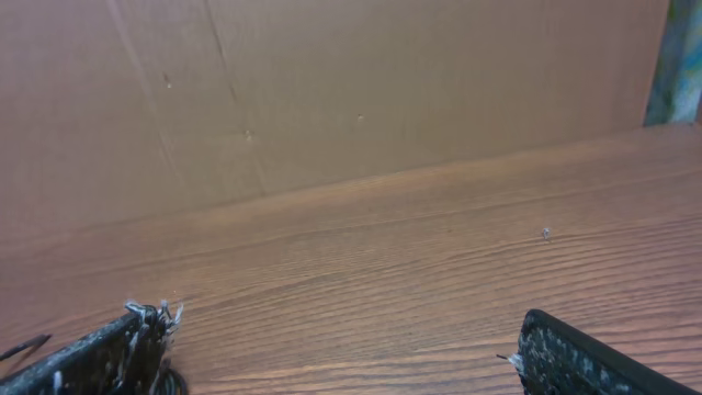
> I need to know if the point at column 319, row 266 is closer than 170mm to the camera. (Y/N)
N
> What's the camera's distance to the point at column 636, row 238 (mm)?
approx. 360mm
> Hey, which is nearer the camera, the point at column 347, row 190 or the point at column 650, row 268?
the point at column 650, row 268
